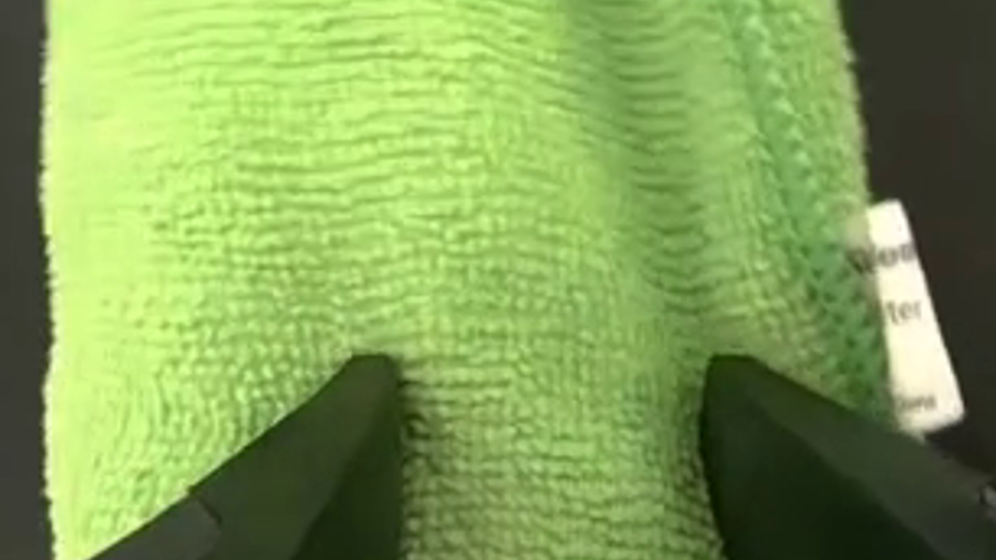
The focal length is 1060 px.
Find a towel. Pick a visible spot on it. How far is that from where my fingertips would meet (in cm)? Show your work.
Where the fingertips would meet: pixel (562, 425), depth ~ 11.0 cm
Towel: pixel (428, 135), depth ~ 10.7 cm
Ahead = object depth - fingertip depth = 10.7 - 11.0 = -0.3 cm
Right of the fingertips ~ -1.4 cm
Down from the fingertips ~ -3.0 cm
Total distance = sqrt(ahead**2 + right**2 + down**2) = sqrt((-0.3)**2 + (-1.4)**2 + (-3.0)**2) = 3.3 cm
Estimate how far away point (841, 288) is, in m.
0.106
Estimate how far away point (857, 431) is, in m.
0.084
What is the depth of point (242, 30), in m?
0.111
